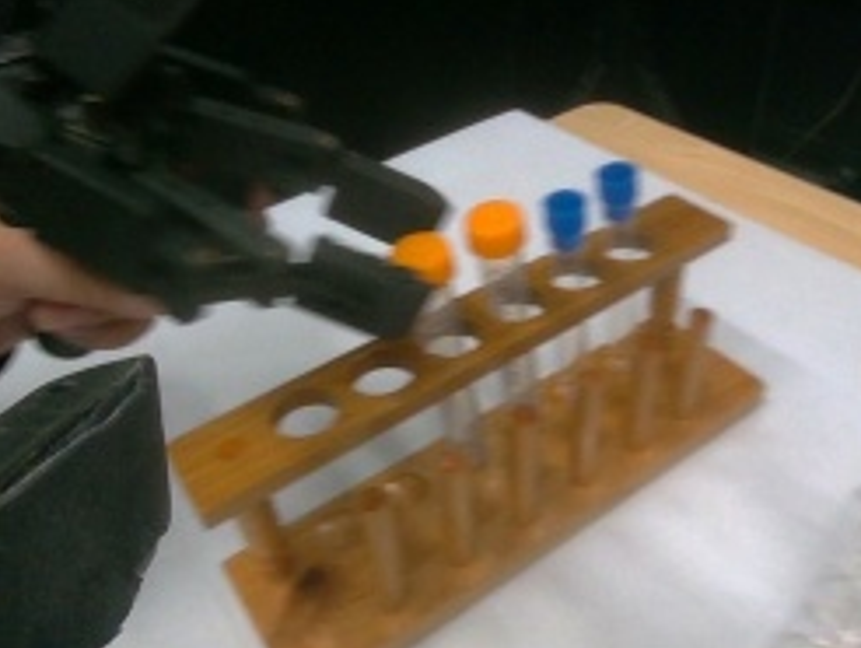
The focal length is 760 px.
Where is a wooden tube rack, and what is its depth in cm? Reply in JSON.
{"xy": [341, 611], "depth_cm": 27.4}
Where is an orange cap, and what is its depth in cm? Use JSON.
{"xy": [498, 222], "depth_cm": 25.9}
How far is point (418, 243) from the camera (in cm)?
25.1
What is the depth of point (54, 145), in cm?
19.6
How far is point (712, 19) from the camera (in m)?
1.466
